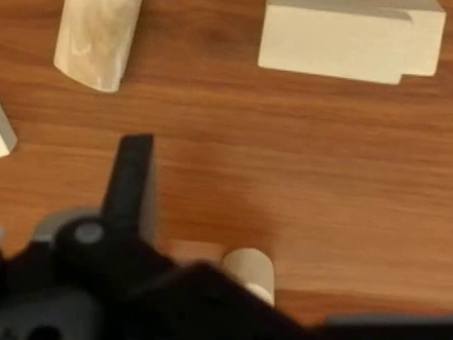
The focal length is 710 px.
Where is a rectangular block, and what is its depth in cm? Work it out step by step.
Location: (334, 39)
Endpoints: (263, 29), (405, 48)
Size in the image = sqrt((405 - 263)**2 + (48 - 29)**2) = 143 px
Physical size ~ 5.9 cm
Distance from the camera = focal length * physical size / size in the image = 710 * 5.9 / 143 = 29.3 cm
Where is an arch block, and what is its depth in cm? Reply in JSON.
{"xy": [426, 41], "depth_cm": 30.6}
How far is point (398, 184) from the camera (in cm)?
37.2
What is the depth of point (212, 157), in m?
0.375
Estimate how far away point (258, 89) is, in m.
0.358
